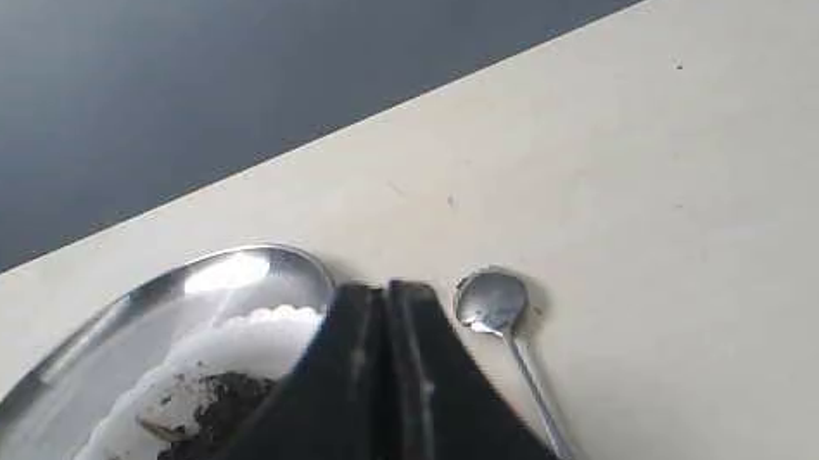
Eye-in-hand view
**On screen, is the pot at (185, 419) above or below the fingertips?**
The pot at (185, 419) appears below the fingertips in the photo.

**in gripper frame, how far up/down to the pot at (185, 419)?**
It's 18.3 centimeters down in the gripper's frame.

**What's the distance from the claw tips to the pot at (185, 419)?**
Around 28.8 centimeters, I'd say.

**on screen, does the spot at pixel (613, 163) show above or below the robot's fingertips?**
In the picture, the spot at pixel (613, 163) is above the robot's fingertips.

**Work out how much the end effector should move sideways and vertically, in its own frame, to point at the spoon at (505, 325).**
You'd move 6.1 centimeters right and 17.2 centimeters down.

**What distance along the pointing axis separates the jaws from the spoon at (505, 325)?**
It's 25.8 centimeters.

